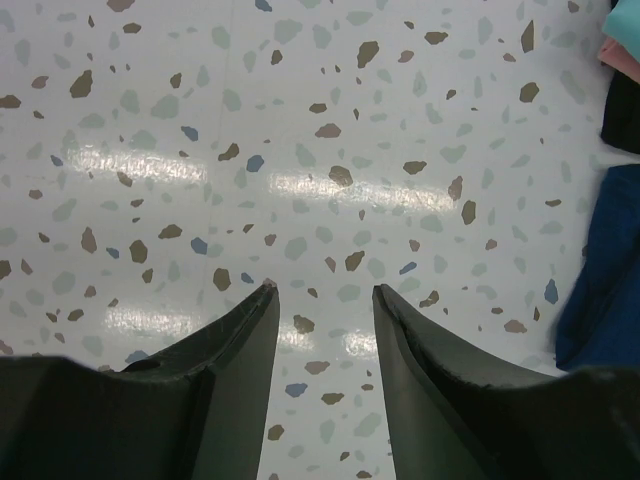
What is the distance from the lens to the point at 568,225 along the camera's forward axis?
0.339m

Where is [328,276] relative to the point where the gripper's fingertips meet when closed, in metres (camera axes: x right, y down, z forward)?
(0.002, 0.007, 0.182)

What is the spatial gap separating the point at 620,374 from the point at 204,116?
0.330m

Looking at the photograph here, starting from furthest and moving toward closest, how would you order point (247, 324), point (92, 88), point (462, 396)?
point (92, 88) → point (247, 324) → point (462, 396)

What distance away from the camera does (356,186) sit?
327mm

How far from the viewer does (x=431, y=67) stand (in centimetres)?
32.3

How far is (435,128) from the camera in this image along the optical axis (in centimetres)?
32.7

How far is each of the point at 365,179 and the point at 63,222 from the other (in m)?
0.249

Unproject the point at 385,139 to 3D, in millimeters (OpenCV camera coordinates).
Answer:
(48, -88, 326)

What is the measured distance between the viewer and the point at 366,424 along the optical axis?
1.122 ft

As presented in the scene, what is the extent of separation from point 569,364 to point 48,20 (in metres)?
0.496

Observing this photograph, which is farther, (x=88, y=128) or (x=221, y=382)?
(x=88, y=128)

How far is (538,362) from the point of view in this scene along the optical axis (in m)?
0.347

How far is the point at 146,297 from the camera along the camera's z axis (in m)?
0.324

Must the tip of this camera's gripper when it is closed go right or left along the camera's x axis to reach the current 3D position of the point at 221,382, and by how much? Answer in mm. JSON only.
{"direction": "left", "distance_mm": 18}

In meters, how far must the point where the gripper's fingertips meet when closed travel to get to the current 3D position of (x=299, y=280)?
0.182

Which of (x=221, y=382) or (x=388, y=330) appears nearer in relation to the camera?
(x=221, y=382)

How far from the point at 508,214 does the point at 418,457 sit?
0.297 m

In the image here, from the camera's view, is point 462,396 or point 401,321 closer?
point 462,396

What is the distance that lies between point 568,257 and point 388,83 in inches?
8.52

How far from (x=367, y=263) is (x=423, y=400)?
25.7 centimetres

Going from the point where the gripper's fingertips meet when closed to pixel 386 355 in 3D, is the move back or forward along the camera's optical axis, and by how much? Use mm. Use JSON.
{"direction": "back", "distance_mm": 28}

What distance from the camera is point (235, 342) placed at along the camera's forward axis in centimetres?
8.9

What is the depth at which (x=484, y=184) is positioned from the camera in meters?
0.333

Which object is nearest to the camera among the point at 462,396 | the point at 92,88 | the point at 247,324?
the point at 462,396

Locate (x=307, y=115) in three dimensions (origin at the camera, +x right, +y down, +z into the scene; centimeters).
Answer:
(-1.7, -10.7, 32.1)

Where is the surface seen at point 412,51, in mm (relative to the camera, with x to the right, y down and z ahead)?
(69, -160, 322)
